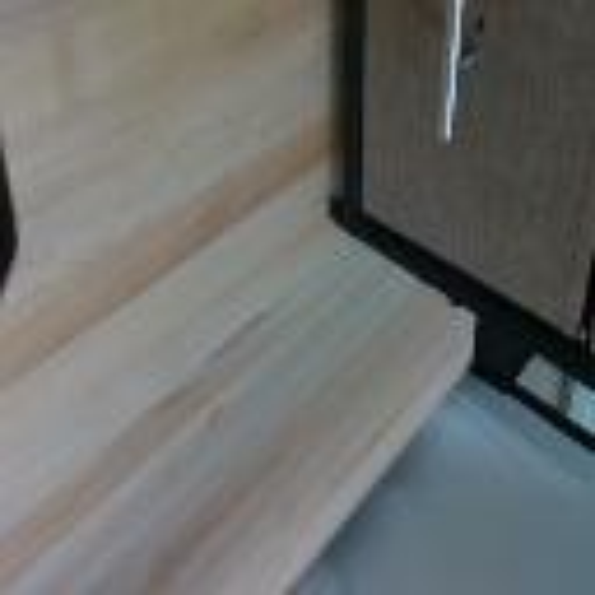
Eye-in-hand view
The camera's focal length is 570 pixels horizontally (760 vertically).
please estimate depth for the point near <453, 72>
=> about 39.2 cm
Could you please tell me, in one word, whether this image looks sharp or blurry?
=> Blurry
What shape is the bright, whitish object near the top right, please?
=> It is a long, thin strip.
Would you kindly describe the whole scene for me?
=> Pale wooden boards with visible grain fill the left side of the view, with one surface meeting another at an angle. On the right, a dark frame borders a brown panel, with a thin, bright, whitish strip near the top. A smooth grey-blue surface lies below, at the lower right.
Along the viewing direction, how far away is pixel <257, 350>?
=> about 51.6 cm
